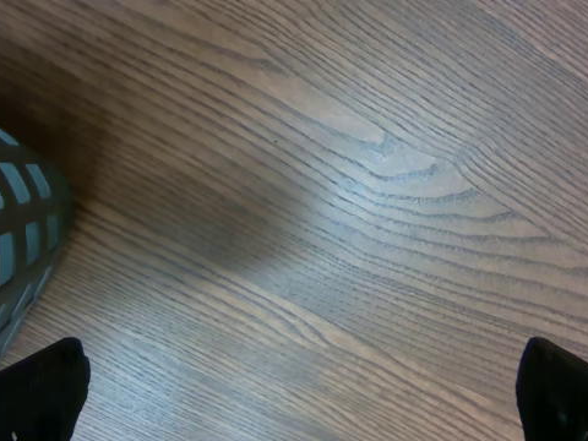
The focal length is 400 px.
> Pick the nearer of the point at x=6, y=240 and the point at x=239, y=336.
the point at x=6, y=240
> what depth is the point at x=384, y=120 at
24.3 cm
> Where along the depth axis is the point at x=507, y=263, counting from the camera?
26.7 cm
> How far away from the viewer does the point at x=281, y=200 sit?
24.5 cm
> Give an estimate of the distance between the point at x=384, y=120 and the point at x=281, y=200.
7.9 cm
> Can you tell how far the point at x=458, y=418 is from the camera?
28.5 cm
